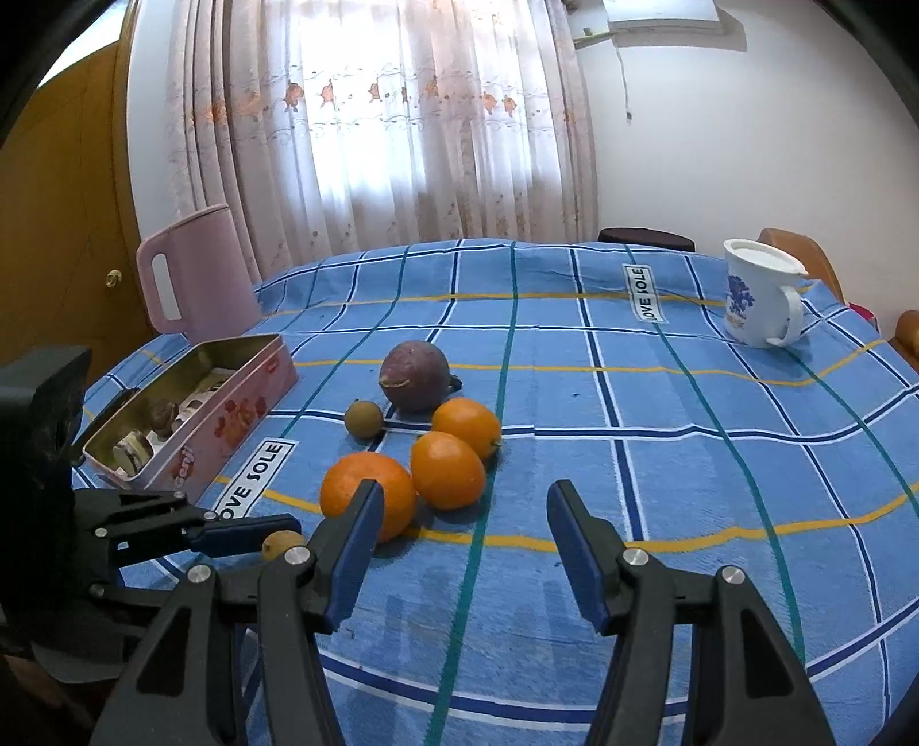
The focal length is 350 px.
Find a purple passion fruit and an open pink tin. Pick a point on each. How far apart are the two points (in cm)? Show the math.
Purple passion fruit: at (415, 376), depth ≈ 22.4 cm
Open pink tin: at (242, 414), depth ≈ 23.7 cm
Difference across the image ≈ 14.5 cm
Depth difference = 23.7 - 22.4 = 1.3 cm
Total distance = sqrt(difference across the image^2 + depth difference^2) = sqrt(14.5^2 + 1.3^2) = 14.6 cm
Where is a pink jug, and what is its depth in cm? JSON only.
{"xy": [199, 282], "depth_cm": 40.2}
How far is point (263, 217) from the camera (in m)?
0.91
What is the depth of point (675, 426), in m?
0.20
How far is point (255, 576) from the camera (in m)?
0.07
